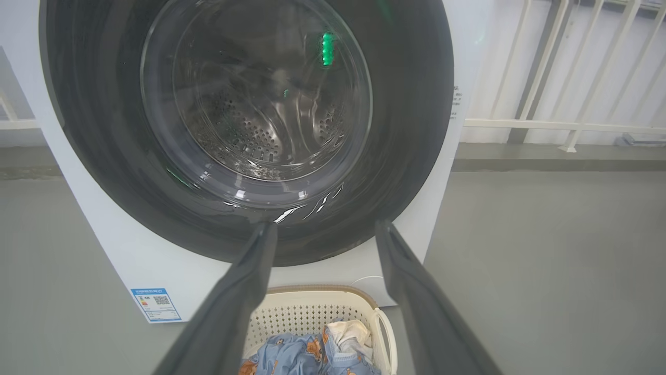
Prompt: Assess if point <289, 73> is at a larger distance from the camera than point <577, 188>. Return a boolean.
Response: false

Prompt: Give me the difference in range between point <511, 70> and point <64, 74>, the first being farther.
Response: Approximately 889 mm.

Prompt: Seen from the camera, which is farther off, point <178, 315> or point <319, 101>?
Response: That would be point <178, 315>.

Prompt: At what distance from the camera does point <362, 174> appear?
Response: The depth is 372 mm.

Prompt: how far point <577, 188> from point <319, 101>
Response: Roughly 1243 mm in a straight line.

